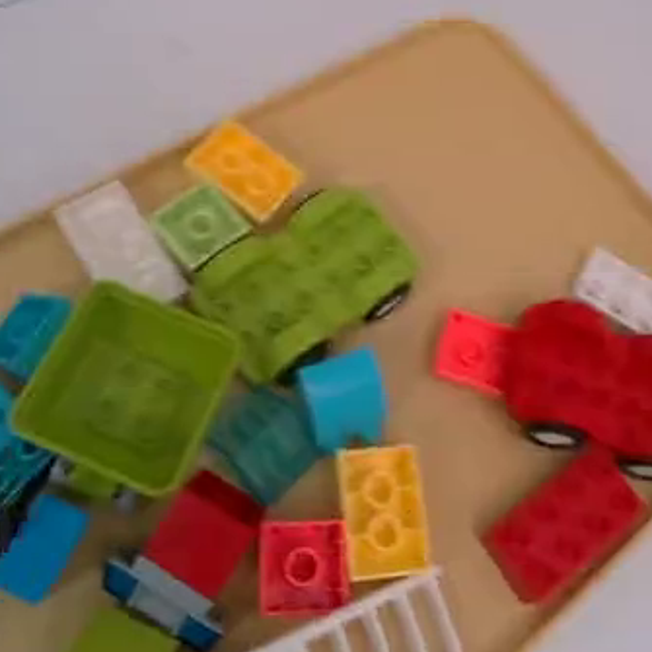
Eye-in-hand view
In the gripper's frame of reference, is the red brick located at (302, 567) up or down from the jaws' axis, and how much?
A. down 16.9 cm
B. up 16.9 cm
A. down 16.9 cm
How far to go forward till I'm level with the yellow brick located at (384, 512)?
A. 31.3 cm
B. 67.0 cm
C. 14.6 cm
C. 14.6 cm
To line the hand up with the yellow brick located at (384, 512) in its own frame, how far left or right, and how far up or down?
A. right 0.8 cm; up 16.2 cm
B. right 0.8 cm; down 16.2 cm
B. right 0.8 cm; down 16.2 cm
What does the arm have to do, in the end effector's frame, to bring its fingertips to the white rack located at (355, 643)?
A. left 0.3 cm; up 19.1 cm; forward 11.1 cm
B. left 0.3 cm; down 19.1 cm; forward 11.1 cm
B. left 0.3 cm; down 19.1 cm; forward 11.1 cm
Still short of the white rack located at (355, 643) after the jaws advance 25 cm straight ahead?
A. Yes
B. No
B. No
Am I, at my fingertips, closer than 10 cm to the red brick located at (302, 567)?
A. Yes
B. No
B. No
